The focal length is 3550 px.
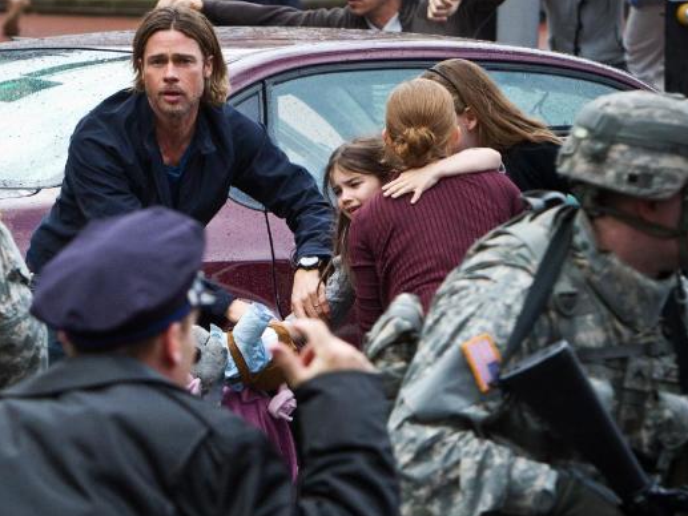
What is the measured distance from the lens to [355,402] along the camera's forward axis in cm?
517

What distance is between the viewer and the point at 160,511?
4726 mm

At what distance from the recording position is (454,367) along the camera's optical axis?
236 inches

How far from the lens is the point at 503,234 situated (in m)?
6.37

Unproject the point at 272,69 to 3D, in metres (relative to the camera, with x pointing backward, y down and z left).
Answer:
(-11.63, -0.62, 0.24)

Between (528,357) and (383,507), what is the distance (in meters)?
1.06

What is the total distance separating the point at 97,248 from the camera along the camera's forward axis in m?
4.96

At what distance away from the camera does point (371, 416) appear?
16.9 ft

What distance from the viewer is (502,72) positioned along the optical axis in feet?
41.1

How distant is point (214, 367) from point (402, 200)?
133 cm

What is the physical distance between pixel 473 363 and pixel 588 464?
0.88ft

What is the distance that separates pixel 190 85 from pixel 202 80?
0.15 metres

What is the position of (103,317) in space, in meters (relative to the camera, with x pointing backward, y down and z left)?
(-4.87, 0.08, 0.33)

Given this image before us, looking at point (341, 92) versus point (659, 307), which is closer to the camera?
point (659, 307)

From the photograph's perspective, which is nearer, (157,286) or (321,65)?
(157,286)

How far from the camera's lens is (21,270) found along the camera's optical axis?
825 centimetres

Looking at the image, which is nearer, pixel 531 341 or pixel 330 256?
pixel 531 341

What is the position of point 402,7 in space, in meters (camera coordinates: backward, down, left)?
(-14.93, -1.06, -0.25)

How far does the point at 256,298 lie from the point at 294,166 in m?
0.48

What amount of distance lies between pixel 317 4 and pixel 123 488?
93.5 feet

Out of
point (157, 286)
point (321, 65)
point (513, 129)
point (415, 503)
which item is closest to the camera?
point (157, 286)

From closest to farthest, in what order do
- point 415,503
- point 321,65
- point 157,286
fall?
1. point 157,286
2. point 415,503
3. point 321,65

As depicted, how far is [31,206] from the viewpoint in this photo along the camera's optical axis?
1089cm
